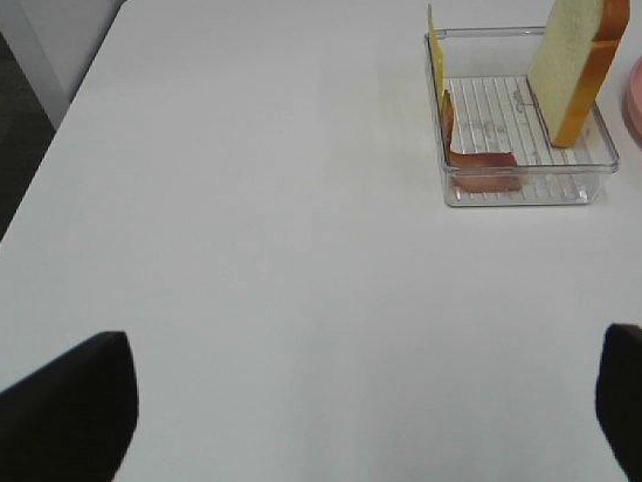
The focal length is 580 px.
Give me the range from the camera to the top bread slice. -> 45.2 centimeters.
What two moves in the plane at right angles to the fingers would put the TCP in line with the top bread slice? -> Right: 17.7 centimeters, then up: 5.4 centimeters.
